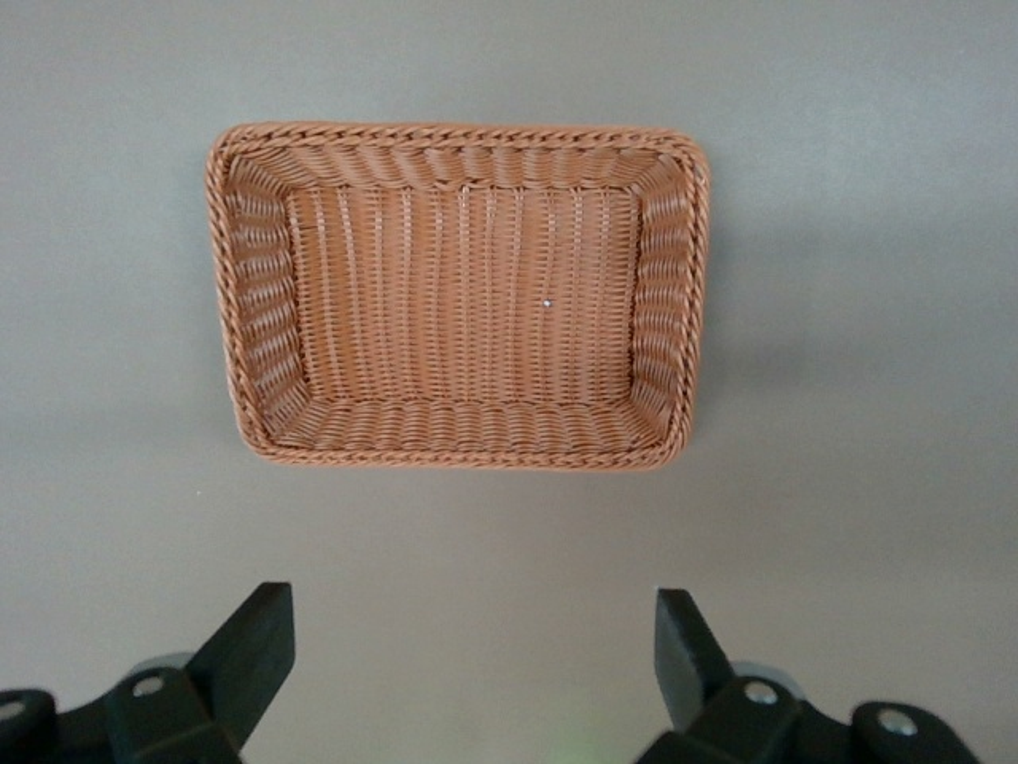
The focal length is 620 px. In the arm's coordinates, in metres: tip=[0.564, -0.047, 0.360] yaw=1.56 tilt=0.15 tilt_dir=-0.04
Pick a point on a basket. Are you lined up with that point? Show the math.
Basket: at (450, 295)
Where the gripper would land: (503, 361)
Gap right in the image ≈ -0.042 m
Gap up in the image ≈ 0.055 m
Image right, in the arm's axes = (cos(yaw), sin(yaw)) = (cos(1.56), sin(1.56)) = (0.011, 1.000)
Image up, in the arm's axes = (-sin(yaw), cos(yaw)) = (-1.000, 0.011)
Move = gap right × image right + gap up × image up = -0.042 × (0.011, 1.000) + 0.055 × (-1.000, 0.011) = (-0.055, -0.041) m
Target = tip + move = (0.564, -0.047) + (-0.055, -0.041) = (0.509, -0.088) m
Distance to move = √((-0.055)² + (-0.041)²) = 0.069 m
Lined up (within 0.02 m)? 0.069 ≥ 0.02, so no
